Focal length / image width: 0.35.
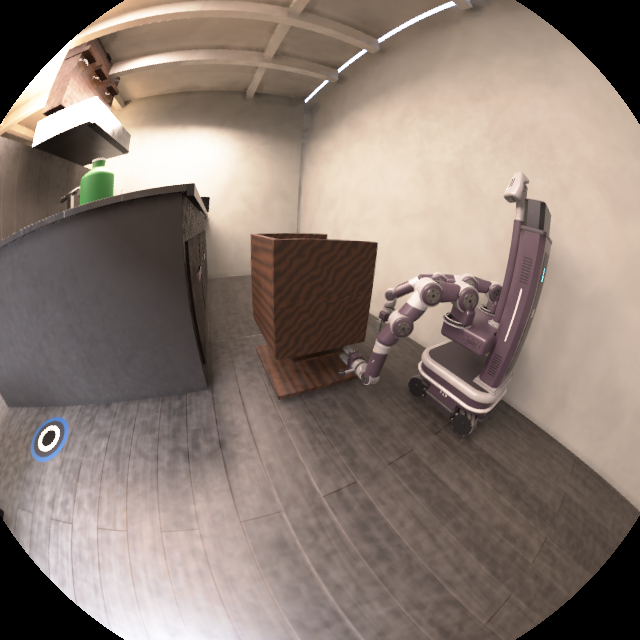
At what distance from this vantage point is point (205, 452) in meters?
0.692

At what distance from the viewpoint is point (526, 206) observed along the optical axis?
1.607 feet

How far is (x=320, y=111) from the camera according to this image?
2.188 meters

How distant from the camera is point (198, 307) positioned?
1081 millimetres

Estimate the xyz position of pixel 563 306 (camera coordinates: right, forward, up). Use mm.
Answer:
(1171, 628, 65)

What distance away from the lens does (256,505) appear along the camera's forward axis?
53.5 centimetres

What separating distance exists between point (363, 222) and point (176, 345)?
1.838 meters

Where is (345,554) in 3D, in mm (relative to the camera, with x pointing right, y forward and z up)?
(74, 396, -676)

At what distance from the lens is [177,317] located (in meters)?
0.826

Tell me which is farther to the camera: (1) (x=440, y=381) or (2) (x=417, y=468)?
(1) (x=440, y=381)

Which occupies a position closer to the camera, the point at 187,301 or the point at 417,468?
the point at 417,468

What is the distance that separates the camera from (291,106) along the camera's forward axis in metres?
2.364

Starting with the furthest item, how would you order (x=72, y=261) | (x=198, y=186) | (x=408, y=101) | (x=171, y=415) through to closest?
(x=198, y=186) → (x=408, y=101) → (x=171, y=415) → (x=72, y=261)

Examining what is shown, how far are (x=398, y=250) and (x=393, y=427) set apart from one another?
1307 mm

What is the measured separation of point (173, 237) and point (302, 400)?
90.9cm

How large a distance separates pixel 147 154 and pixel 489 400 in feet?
13.577

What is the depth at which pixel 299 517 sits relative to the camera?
20.20 inches

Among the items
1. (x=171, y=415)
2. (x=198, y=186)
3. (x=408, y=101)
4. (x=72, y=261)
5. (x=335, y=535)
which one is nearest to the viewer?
(x=335, y=535)

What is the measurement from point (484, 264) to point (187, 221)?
1.571 metres

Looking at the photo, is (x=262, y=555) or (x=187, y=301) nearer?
(x=262, y=555)

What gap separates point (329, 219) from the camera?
250.5cm

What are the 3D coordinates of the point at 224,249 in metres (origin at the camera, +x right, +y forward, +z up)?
(-1.376, 2.951, 1.016)

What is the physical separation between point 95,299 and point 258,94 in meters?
3.589
